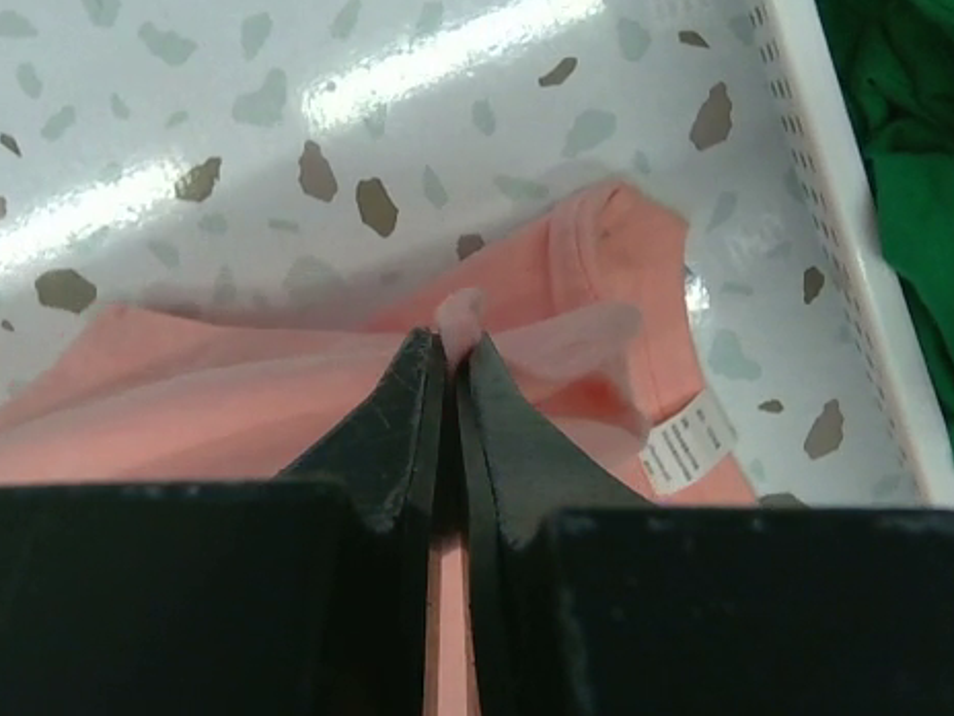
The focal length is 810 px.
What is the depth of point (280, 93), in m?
0.268
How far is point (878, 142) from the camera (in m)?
0.197
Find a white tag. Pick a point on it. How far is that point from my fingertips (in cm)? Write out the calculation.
Where the fingertips would meet: pixel (450, 349), depth ≈ 14.9 cm
White tag: pixel (685, 445), depth ≈ 28.0 cm
Forward = object depth − fingertip depth = 28.0 − 14.9 = 13.1 cm
Right of the fingertips ≈ 8.0 cm
Down from the fingertips ≈ 4.9 cm
Total distance = √(forward² + right² + down²) = √(13.1² + 8.0² + 4.9²) = 16.1 cm
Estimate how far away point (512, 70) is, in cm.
26.7
